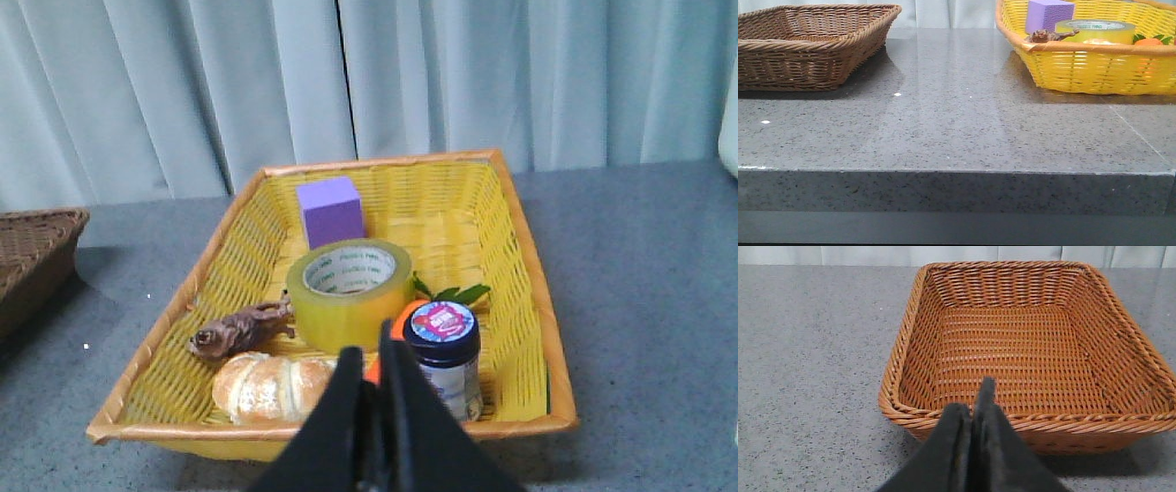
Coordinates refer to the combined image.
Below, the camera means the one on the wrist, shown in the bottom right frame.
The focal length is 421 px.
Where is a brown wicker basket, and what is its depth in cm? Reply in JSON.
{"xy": [1036, 423], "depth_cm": 30.3}
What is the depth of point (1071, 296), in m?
0.584
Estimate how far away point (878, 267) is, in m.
0.762
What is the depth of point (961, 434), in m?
0.103
